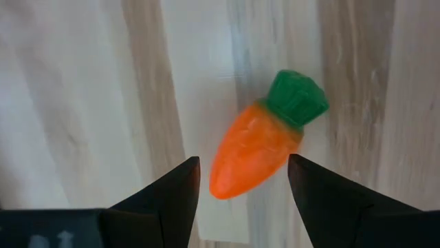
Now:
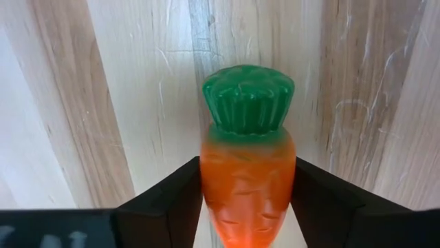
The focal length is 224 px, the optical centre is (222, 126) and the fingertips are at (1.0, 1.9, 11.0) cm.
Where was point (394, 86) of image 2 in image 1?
[380, 92]
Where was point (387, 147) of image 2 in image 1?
[383, 140]
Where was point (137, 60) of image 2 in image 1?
[196, 83]
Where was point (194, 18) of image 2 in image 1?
[235, 53]
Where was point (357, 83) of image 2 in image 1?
[352, 91]
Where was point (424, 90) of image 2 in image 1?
[403, 95]
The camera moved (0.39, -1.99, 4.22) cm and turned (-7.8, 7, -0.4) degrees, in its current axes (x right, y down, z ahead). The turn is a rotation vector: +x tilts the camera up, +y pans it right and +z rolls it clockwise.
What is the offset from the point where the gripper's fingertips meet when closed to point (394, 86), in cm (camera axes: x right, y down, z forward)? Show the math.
In image 1: (380, 92)
Lens distortion: small
With the camera's turn undone = (380, 92) rotated by (7.8, -7, 0.4) degrees = (346, 65)
Disparity in x = 346 - 394 = -48 px
Pixels from centre = 346 - 222 = 124 px
Depth = (focal length * move right - pixels from centre * move ahead) / disparity = (224 * 0.39 - 124 * 4.22) / (-48) = (87.36 - 523.28) / (-48) = -435.92 / (-48) = 9.1 cm
Right of the camera = (x - centre x) * depth / focal length = (394 - 222) * 9.1 / 224 = 7.0 cm
Down from the camera = (y - centre y) * depth / focal length = (86 - 126) * 9.1 / 224 = -1.6 cm
Offset = (right, down, depth) - fingertips = (7.0, -1.6, 9.1) - (1.0, 1.9, 11.0) = (6.0, -3.5, -1.9) cm
Would the fingertips close on that exact spot? no
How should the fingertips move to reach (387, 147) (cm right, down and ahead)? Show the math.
In image 1: (383, 140)
Lens distortion: small
With the camera's turn undone = (383, 140) rotated by (7.8, -7, 0.4) degrees = (345, 110)
Disparity in x = 345 - 387 = -42 px
Pixels from centre = 345 - 222 = 123 px
Depth = (focal length * move right - pixels from centre * move ahead) / disparity = (224 * 0.39 - 123 * 4.22) / (-42) = (87.36 - 519.06) / (-42) = -431.7 / (-42) = 10.3 cm
Right of the camera = (x - centre x) * depth / focal length = (387 - 222) * 10.3 / 224 = 7.6 cm
Down from the camera = (y - centre y) * depth / focal length = (147 - 126) * 10.3 / 224 = 1.0 cm
Offset = (right, down, depth) - fingertips = (7.6, 1.0, 10.3) - (1.0, 1.9, 11.0) = (6.6, -0.9, -0.7) cm
Would the fingertips close on that exact spot? no
